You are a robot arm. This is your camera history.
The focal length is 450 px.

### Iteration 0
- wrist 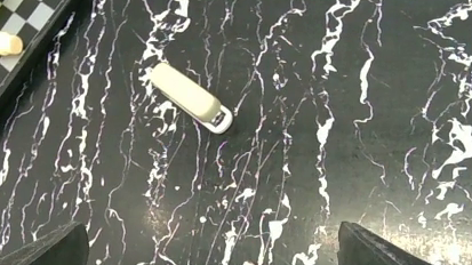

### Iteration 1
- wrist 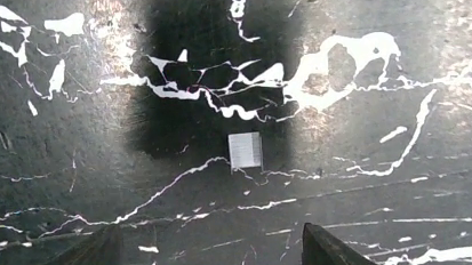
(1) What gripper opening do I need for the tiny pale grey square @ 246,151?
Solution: 1.3 cm.
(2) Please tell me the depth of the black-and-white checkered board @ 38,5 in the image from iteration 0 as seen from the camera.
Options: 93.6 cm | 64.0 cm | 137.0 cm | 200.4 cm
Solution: 64.0 cm
